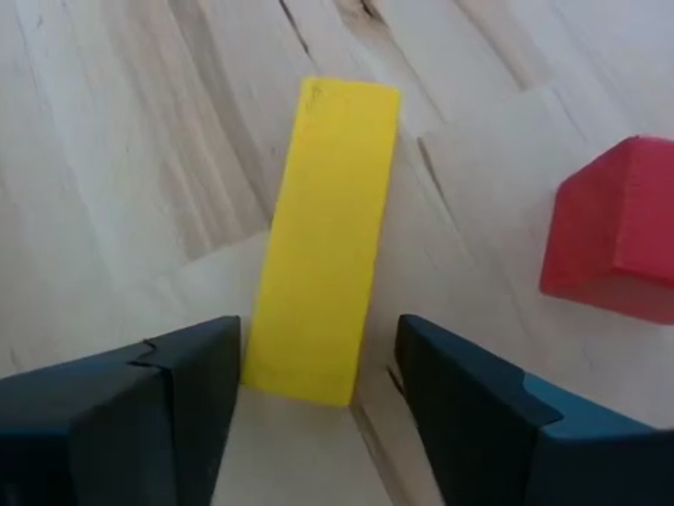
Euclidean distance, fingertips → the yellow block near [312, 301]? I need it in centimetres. approx 1.9 centimeters
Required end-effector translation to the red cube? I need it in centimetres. Estimate: 5.5 centimeters to the right, 2.8 centimeters up and 1.9 centimeters back.
